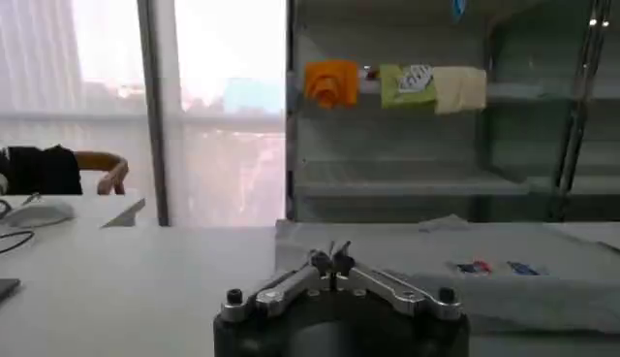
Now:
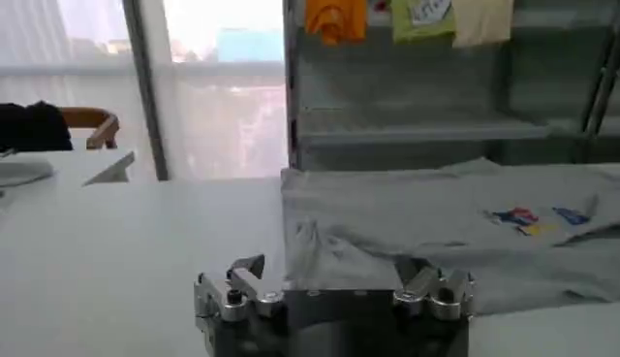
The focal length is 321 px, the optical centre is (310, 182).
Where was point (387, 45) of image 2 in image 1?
[376, 108]
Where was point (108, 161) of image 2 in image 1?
[123, 206]
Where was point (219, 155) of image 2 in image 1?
[219, 200]
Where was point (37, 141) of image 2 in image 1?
[49, 181]
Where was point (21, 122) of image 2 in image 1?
[39, 164]
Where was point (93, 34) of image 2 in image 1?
[113, 86]
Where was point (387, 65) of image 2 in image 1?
[379, 123]
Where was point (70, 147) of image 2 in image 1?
[80, 188]
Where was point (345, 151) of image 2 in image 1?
[339, 200]
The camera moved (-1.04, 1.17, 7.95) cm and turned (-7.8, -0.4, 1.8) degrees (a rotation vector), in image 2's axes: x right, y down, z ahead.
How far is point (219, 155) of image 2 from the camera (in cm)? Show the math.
Match in image 1: (219, 200)
Lens distortion: small
Without the rotation = (219, 200) rotated by (7.8, 0.4, -1.8) degrees = (221, 159)
Shift in y = 159 - 155 = 4 px, too small to triangulate
Estimated depth ≈ 169.6 cm
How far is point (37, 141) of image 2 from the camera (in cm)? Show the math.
Match in image 1: (49, 181)
Lens distortion: small
Without the rotation = (49, 181) rotated by (7.8, 0.4, -1.8) degrees = (50, 145)
Shift in x = 50 - 37 = 13 px
Pixels from centre = 50 - 310 = -260 px
Depth = (focal length * move right - pixels from centre * move ahead) / shift = (321 * (-1.04) - (-260) * 7.95) / 13 = (-333.84 - (-2067)) / 13 = 1733.16 / 13 = 133.3 cm
